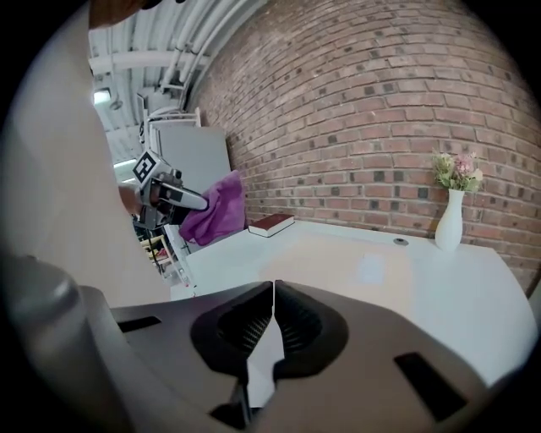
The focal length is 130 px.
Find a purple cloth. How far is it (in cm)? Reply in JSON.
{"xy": [222, 218], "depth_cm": 25.2}
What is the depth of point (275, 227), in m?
0.639
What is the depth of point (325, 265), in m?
0.278
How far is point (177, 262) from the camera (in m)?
1.398
